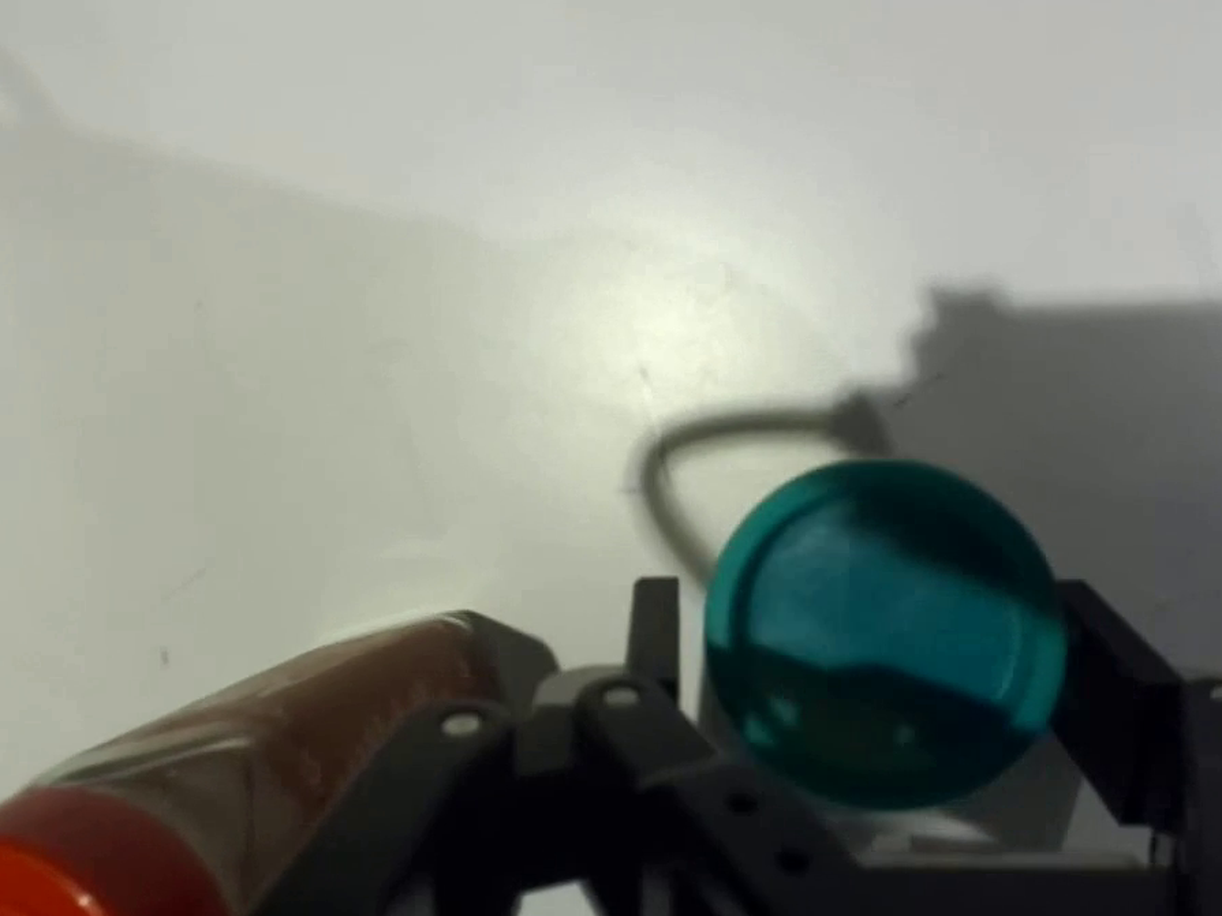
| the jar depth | 13.1 centimeters |
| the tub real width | 5.1 centimeters |
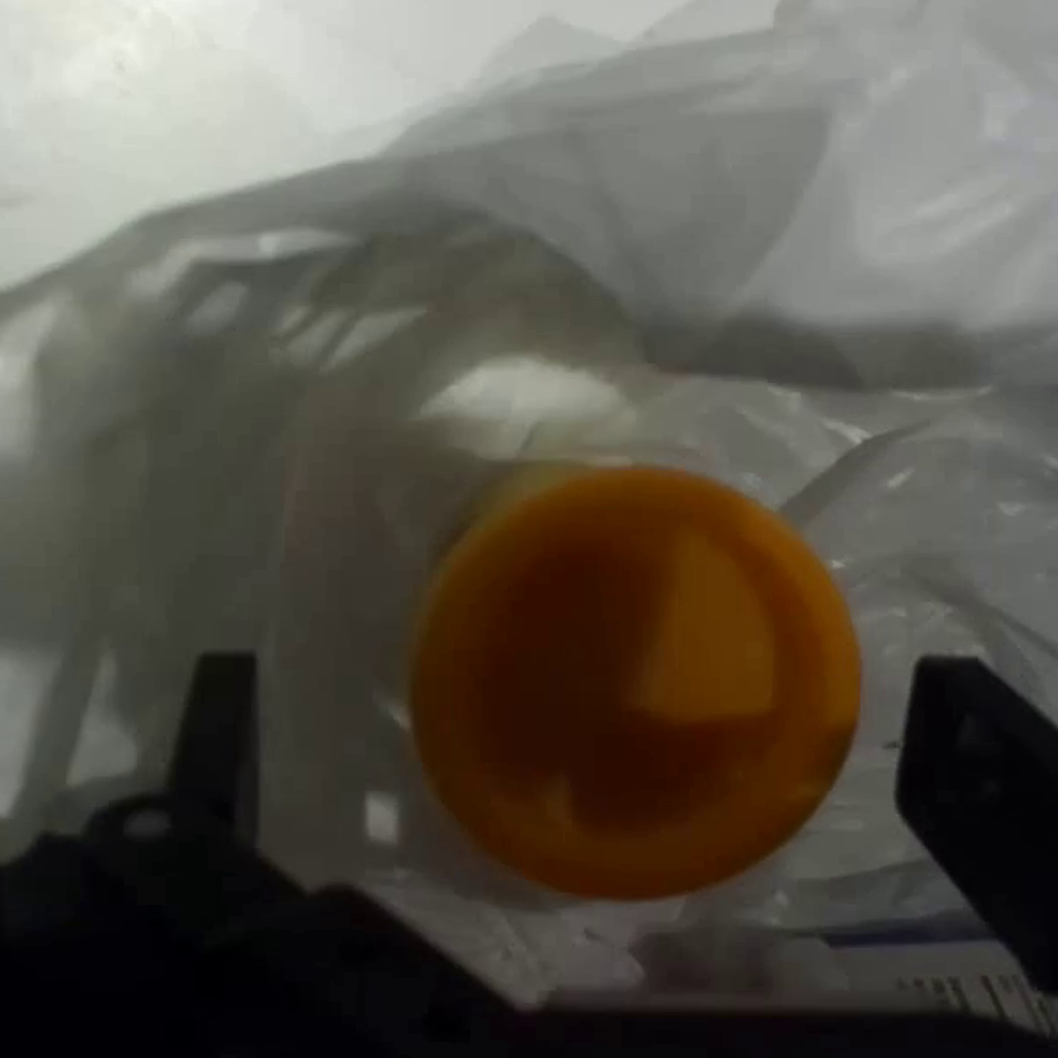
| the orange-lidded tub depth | 14.8 centimeters |
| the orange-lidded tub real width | 5.0 centimeters |
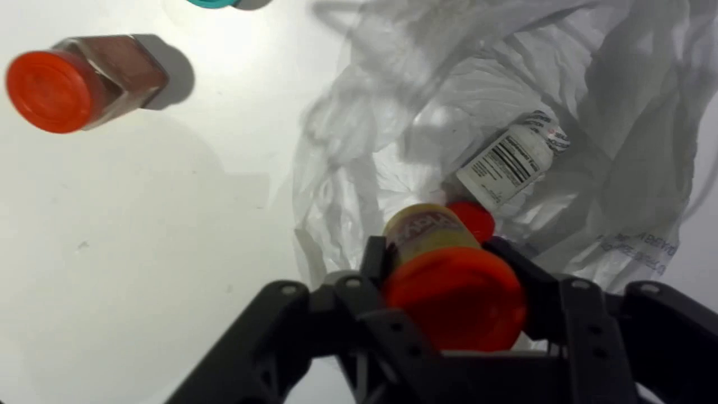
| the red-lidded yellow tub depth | 12.8 centimeters |
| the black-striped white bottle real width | 4.6 centimeters |
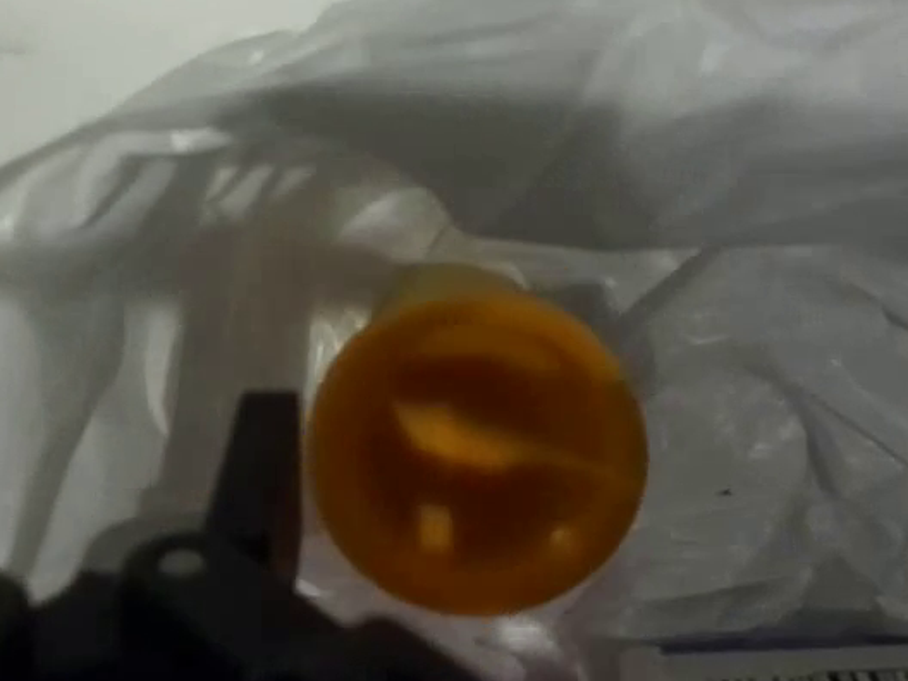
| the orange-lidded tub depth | 18.8 centimeters |
